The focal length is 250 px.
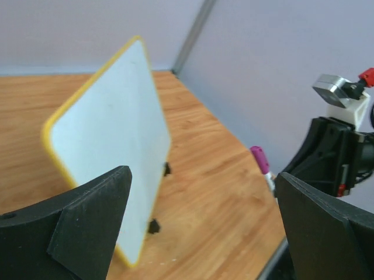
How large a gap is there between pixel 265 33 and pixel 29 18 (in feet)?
2.144

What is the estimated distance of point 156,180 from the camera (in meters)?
0.537

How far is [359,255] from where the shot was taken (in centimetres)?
6.5

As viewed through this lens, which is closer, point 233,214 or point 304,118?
point 233,214

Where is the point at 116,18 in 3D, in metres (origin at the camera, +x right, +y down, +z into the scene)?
(-0.198, -0.348, 0.733)

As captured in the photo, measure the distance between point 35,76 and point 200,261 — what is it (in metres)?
0.599

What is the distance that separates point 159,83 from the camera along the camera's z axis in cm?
91.1

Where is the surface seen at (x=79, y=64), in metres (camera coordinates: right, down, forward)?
(-0.314, -0.223, 0.762)

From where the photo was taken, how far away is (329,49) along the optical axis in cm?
69.7

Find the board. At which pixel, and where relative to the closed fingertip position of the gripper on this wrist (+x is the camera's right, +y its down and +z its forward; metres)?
(109, 140), offset (-0.120, -0.020, 0.218)

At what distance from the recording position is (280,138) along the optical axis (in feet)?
2.816

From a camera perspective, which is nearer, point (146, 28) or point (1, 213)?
point (1, 213)

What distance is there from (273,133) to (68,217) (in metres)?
0.859

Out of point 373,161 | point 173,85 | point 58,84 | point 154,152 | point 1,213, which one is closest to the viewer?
point 373,161

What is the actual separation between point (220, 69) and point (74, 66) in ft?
1.633

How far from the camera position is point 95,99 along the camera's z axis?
0.344m

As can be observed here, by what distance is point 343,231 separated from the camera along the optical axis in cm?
7.3

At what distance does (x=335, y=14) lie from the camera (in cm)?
66.7
